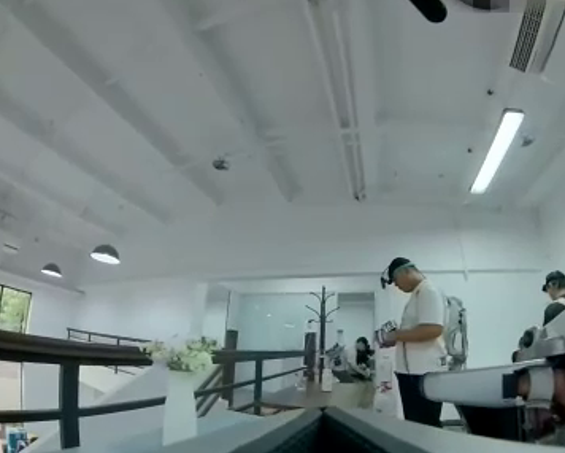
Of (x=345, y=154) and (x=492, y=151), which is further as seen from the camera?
(x=345, y=154)

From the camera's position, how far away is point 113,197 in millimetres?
4403

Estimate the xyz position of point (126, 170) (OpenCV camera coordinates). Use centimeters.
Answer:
(-270.0, -106.5, 400.1)

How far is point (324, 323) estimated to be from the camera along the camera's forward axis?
94.80 inches

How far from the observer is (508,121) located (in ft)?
5.145

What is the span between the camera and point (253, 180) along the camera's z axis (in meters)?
4.209

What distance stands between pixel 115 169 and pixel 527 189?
664.4cm

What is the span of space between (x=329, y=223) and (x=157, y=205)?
351.1 cm

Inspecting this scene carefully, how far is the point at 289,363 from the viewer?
13.646 ft

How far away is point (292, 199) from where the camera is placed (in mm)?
4394

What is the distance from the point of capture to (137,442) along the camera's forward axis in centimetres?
46.7

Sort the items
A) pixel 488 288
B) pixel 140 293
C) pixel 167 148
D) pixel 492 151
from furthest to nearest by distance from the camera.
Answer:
pixel 140 293
pixel 167 148
pixel 488 288
pixel 492 151

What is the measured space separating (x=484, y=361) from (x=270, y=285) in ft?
14.324

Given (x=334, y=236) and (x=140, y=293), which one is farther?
(x=140, y=293)

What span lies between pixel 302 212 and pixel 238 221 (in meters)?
1.246

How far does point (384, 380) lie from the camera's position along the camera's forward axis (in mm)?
3069

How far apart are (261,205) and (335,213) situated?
1.446 m

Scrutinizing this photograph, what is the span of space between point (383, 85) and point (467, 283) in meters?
2.805

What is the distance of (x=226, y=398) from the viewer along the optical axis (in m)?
3.330

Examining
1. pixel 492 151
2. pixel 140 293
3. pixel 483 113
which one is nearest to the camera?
pixel 492 151

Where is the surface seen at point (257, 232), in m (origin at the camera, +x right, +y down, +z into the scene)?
(-0.444, 0.108, 4.395)

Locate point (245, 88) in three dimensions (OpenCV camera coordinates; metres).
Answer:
(-0.447, -1.593, 2.734)

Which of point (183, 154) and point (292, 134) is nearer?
point (292, 134)
